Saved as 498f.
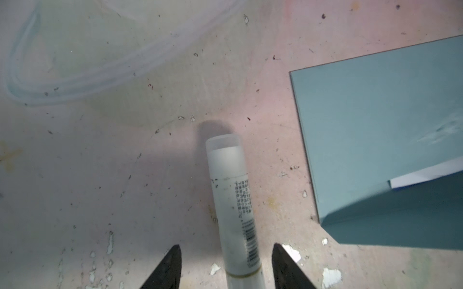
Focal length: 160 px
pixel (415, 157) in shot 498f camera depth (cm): 12.1
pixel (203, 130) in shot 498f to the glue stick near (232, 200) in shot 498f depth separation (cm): 2.7
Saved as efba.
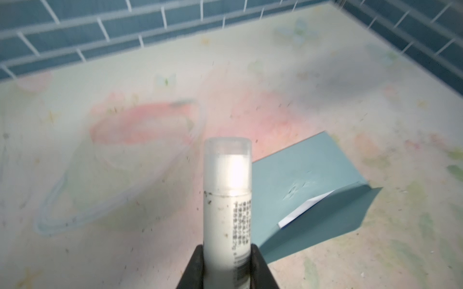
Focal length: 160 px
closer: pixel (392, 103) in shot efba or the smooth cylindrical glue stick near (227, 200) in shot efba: smooth cylindrical glue stick near (227, 200) in shot efba
